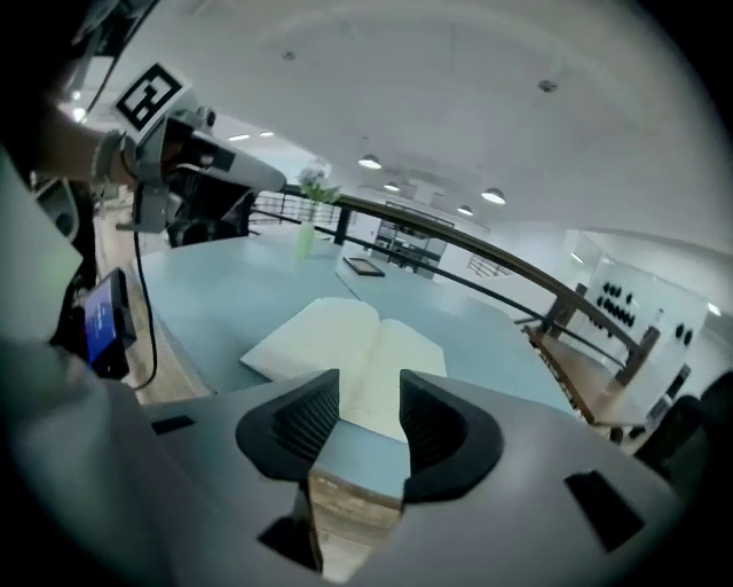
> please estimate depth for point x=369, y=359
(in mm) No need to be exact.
260 mm
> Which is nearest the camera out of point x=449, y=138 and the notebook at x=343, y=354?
the notebook at x=343, y=354
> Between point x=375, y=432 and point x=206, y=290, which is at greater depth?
point x=206, y=290
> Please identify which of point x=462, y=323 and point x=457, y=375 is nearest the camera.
point x=457, y=375
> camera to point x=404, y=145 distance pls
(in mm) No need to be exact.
3856 mm
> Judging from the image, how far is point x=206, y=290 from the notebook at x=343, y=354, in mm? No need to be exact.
304 mm
